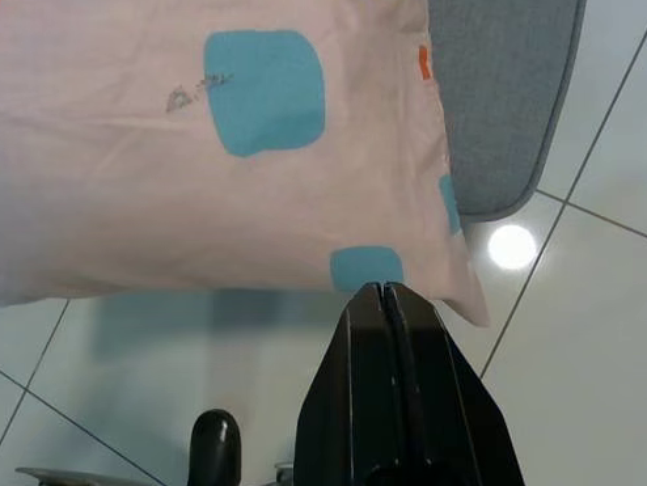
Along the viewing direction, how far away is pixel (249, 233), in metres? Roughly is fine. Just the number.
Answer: 0.22
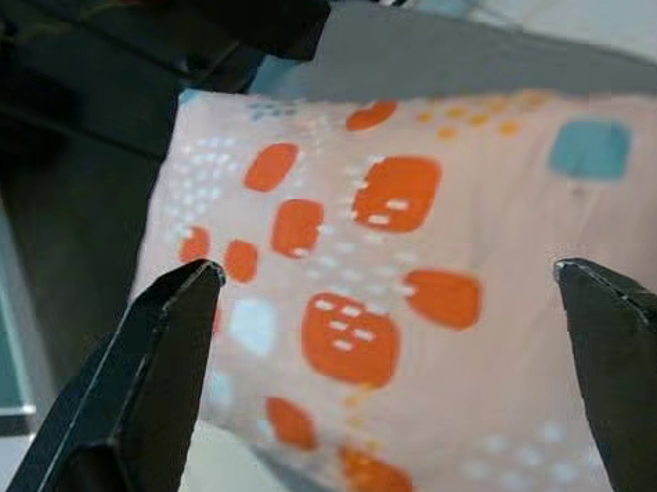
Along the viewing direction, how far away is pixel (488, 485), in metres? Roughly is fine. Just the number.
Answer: 0.36
